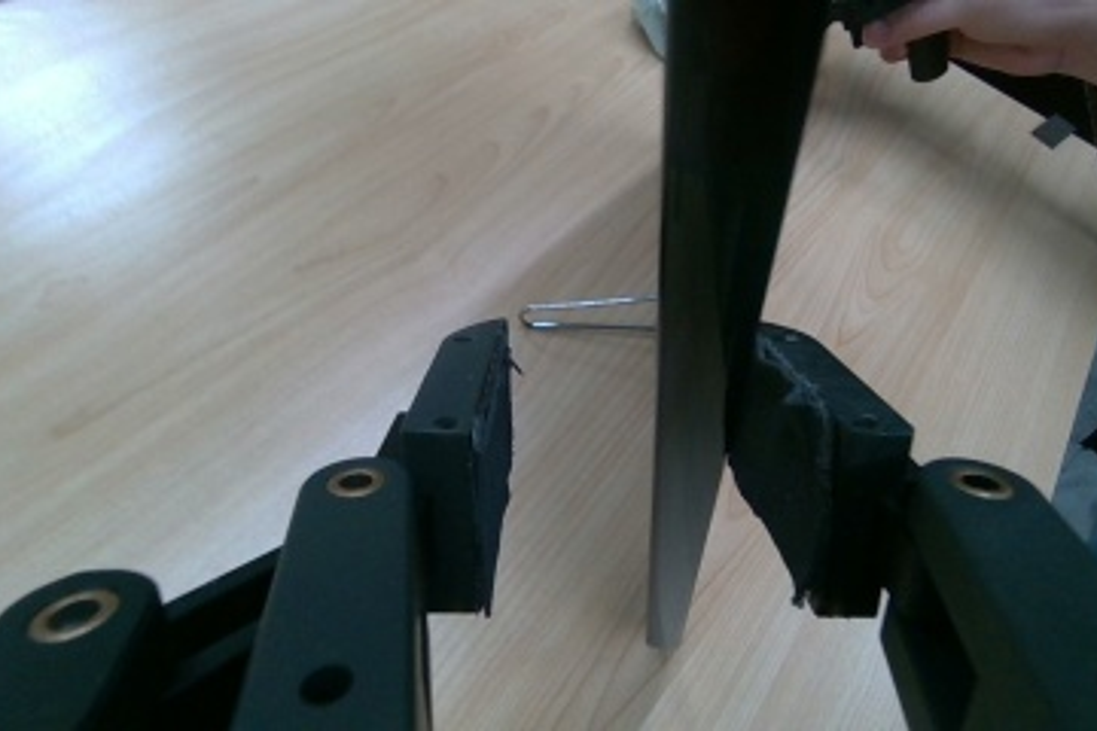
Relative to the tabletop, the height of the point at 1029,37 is nine centimetres.
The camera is twenty-six centimetres above the tabletop.
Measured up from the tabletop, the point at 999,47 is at seven centimetres.
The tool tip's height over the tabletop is seventeen centimetres.
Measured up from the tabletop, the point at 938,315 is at zero centimetres.
